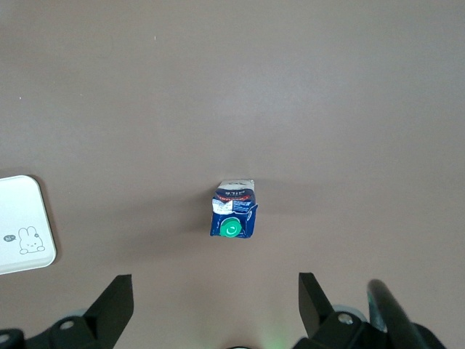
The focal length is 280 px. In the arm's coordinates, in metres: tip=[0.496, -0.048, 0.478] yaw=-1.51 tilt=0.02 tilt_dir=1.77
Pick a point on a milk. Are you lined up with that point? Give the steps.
Milk: at (232, 209)
Spot straight below the gripper: (230, 177)
Error right in the picture ≈ 0.006 m
Error up in the picture ≈ -0.028 m
Picture right, in the arm's axes = (cos(yaw), sin(yaw)) = (cos(-1.51), sin(-1.51)) = (0.061, -0.998)
Picture up, in the arm's axes = (-sin(yaw), cos(yaw)) = (0.998, 0.061)
Move = error right × picture right + error up × picture up = 0.006 × (0.061, -0.998) + (-0.028) × (0.998, 0.061) = (-0.028, -0.008) m
New position = tip + move = (0.496, -0.048) + (-0.028, -0.008) = (0.468, -0.056) m
Distance to move = √((-0.028)² + (-0.008)²) = 0.029 m
Lined up (within 0.02 m)? 0.029 ≥ 0.02, so no
